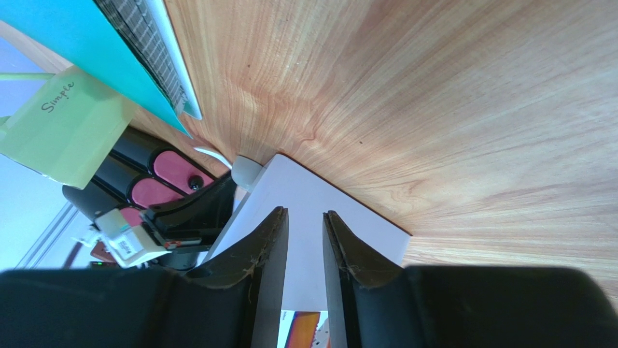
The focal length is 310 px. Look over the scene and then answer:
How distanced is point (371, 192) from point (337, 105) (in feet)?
0.339

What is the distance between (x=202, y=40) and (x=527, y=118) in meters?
0.143

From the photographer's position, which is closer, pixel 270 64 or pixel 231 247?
pixel 231 247

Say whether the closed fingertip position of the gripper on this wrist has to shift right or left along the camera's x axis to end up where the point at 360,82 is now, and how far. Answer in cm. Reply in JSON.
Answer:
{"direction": "right", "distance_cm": 2.2}

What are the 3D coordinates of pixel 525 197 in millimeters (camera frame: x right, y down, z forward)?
(94, 10, 132)

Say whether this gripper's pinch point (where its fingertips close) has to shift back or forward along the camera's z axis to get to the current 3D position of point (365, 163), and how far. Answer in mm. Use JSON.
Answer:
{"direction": "forward", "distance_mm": 39}

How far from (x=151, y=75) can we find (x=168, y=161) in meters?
0.414

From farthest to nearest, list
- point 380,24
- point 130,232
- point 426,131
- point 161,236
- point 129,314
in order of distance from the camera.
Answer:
point 161,236 → point 130,232 → point 426,131 → point 380,24 → point 129,314

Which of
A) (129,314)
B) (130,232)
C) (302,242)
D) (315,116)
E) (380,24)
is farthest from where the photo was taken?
(130,232)

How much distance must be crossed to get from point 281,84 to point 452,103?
8.1 centimetres

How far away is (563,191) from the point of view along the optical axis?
0.379 feet

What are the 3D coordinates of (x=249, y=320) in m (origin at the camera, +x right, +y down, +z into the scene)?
(-0.011, 0.028, 0.060)

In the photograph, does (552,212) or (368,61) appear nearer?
(368,61)

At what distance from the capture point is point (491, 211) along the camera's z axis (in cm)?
16.0

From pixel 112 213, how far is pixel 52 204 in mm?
684

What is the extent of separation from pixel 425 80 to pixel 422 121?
2.3 centimetres

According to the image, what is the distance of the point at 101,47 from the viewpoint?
0.171m

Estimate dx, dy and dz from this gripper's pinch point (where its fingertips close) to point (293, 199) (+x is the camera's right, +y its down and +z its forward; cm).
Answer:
(-0.8, 0.5, 10.3)

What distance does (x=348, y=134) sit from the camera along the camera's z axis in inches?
6.50

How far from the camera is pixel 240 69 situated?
161 mm

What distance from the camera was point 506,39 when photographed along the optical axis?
0.247ft

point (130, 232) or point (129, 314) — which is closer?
point (129, 314)

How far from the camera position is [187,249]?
0.381 meters

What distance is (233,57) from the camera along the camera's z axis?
0.505 ft

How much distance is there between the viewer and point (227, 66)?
0.166m

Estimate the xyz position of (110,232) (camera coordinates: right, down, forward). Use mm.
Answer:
(-202, 61, 320)

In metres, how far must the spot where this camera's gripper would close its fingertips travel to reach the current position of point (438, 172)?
0.068
